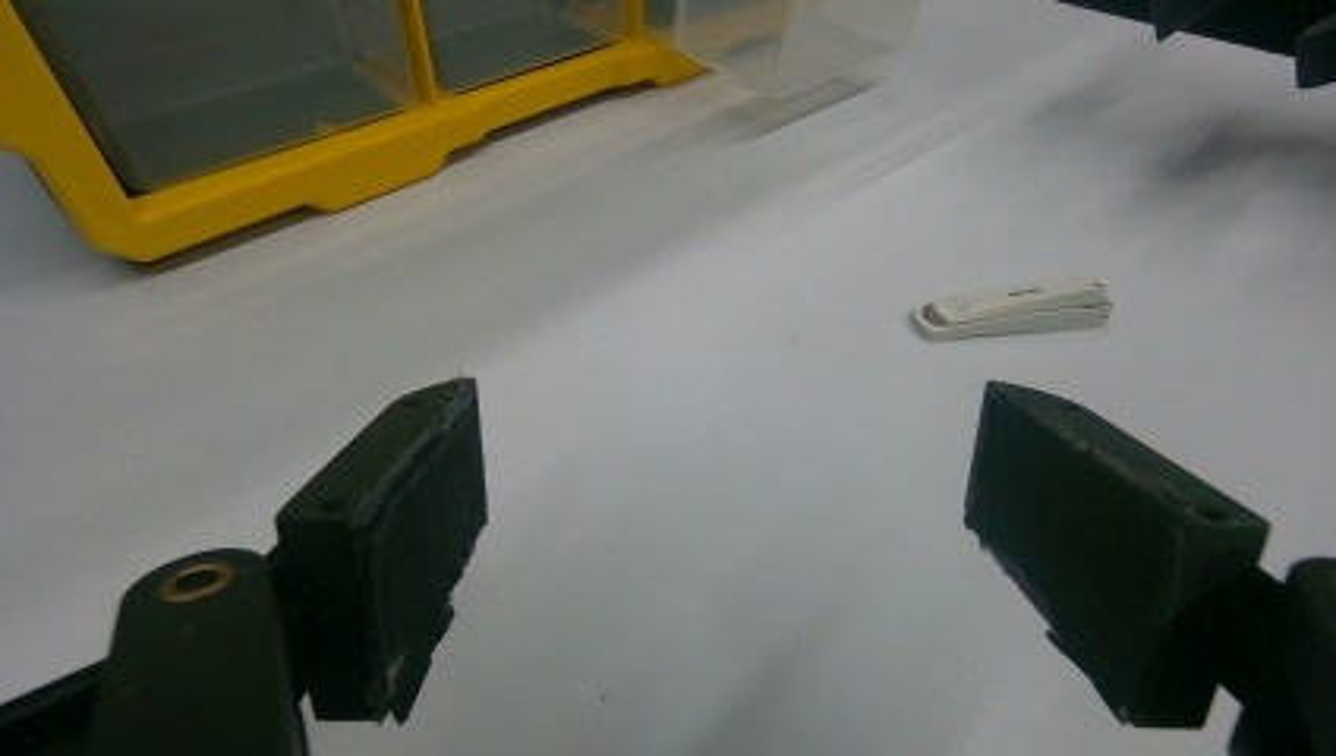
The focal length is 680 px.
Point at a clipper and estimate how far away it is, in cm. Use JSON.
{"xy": [1013, 310], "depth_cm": 24.0}
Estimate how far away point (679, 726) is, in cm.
15.1
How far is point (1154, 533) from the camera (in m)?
0.068
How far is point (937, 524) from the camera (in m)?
0.190
